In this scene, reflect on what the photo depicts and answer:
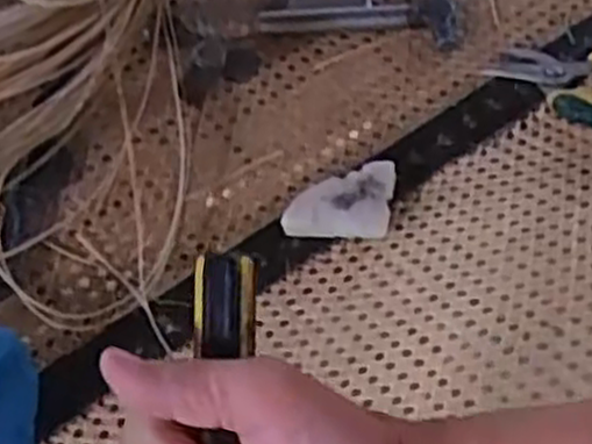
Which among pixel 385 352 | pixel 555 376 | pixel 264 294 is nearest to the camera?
pixel 555 376

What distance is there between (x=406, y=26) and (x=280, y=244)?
207 mm

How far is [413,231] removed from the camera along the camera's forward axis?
595mm

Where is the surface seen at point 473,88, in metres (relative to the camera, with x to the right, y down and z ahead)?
(0.134, -0.100, 0.665)

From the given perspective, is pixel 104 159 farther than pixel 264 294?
Yes

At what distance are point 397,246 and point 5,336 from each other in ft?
0.807

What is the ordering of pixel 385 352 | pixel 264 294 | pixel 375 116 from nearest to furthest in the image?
pixel 385 352
pixel 264 294
pixel 375 116

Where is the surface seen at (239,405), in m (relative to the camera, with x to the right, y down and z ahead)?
(-0.020, 0.066, 0.325)

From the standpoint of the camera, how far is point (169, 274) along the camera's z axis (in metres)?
0.612

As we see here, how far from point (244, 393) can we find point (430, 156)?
35.1 cm

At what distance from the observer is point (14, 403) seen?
54.5 cm

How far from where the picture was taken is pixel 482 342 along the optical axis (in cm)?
49.6

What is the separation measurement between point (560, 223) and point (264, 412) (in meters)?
0.297

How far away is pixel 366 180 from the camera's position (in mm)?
613

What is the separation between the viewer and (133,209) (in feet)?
2.113

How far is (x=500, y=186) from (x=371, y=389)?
180 millimetres

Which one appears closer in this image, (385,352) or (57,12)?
(385,352)

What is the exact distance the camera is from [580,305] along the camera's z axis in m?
0.486

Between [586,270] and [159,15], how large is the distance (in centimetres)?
38.1

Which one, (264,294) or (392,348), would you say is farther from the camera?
(264,294)

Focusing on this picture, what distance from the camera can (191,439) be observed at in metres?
0.344

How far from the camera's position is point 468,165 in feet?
2.056

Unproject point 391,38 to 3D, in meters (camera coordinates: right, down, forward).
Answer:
(0.074, -0.141, 0.688)
